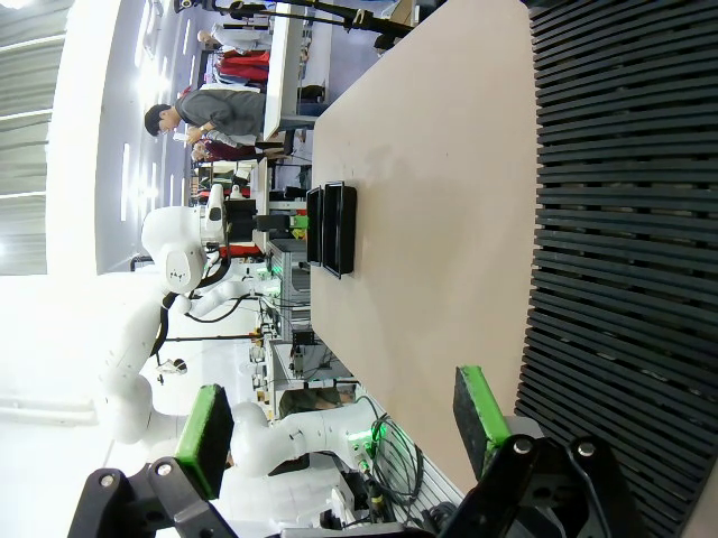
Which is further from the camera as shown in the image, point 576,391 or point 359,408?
point 359,408

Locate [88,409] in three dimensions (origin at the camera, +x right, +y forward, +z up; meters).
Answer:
(-3.228, 3.828, -1.537)

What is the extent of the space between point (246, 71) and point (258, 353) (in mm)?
4579

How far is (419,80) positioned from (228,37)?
220.74 inches

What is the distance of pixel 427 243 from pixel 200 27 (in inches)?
340.23

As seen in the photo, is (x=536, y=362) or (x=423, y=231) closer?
(x=536, y=362)

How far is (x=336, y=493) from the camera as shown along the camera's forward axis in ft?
4.143

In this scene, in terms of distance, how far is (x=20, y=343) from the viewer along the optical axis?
3.445m

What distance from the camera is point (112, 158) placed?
4.140 m

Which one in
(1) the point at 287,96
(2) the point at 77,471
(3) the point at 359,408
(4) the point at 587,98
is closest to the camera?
(4) the point at 587,98

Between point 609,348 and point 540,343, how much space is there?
6.9 centimetres

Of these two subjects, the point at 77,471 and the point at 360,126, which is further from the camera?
the point at 77,471

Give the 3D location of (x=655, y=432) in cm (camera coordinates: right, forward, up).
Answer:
(17.9, 19.0, -9.4)

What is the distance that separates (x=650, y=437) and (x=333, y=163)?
2.759 feet

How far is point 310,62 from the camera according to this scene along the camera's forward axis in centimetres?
477.3

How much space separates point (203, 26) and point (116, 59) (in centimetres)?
381.2

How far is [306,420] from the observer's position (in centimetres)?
103.1

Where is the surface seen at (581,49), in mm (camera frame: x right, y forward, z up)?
(156, 227, 164)

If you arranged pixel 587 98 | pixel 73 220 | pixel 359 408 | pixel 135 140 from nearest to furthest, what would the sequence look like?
pixel 587 98 → pixel 359 408 → pixel 73 220 → pixel 135 140

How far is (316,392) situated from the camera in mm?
3169

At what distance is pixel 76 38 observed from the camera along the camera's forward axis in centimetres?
317.0

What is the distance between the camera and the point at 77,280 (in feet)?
12.039

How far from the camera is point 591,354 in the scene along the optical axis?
24.5 centimetres
